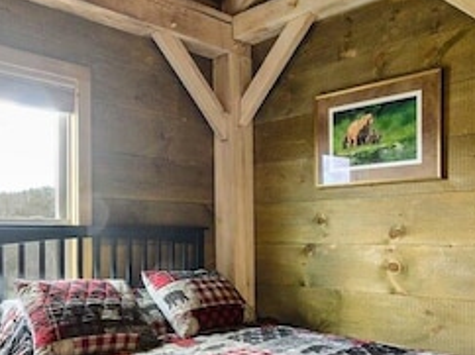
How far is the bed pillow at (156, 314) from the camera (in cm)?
267.0
